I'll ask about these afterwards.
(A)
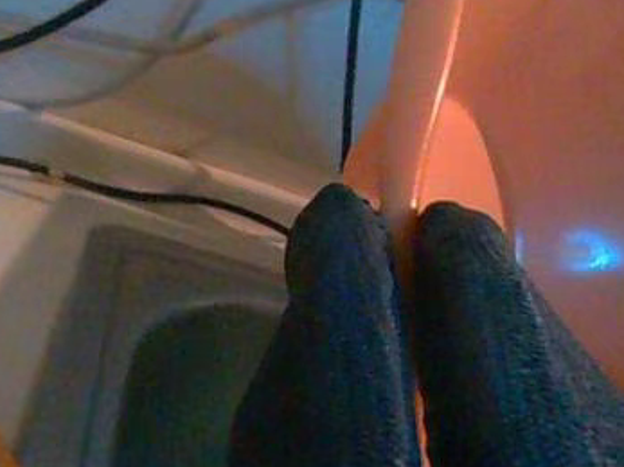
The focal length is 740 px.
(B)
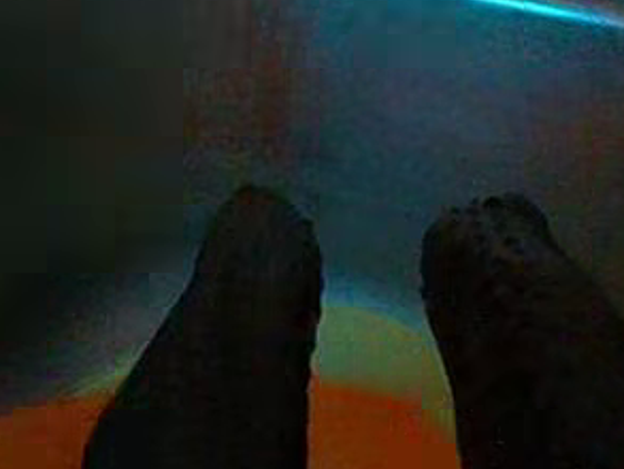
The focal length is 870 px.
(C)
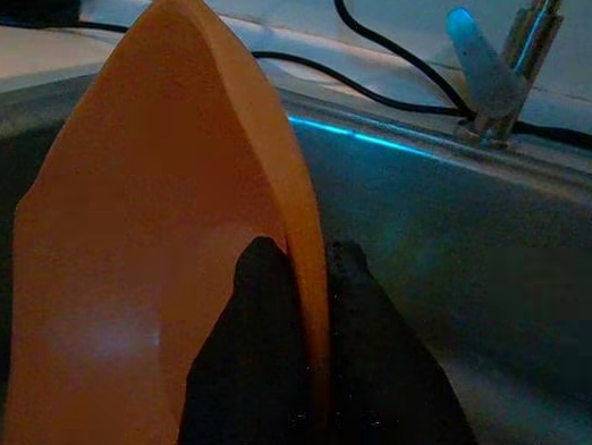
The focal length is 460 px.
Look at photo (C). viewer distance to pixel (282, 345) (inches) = 2.5
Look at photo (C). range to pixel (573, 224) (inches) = 11.4
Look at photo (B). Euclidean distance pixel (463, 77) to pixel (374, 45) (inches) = 1.5
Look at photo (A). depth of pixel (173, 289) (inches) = 16.2
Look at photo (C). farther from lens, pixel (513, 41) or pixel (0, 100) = pixel (513, 41)
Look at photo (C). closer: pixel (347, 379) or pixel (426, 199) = pixel (347, 379)
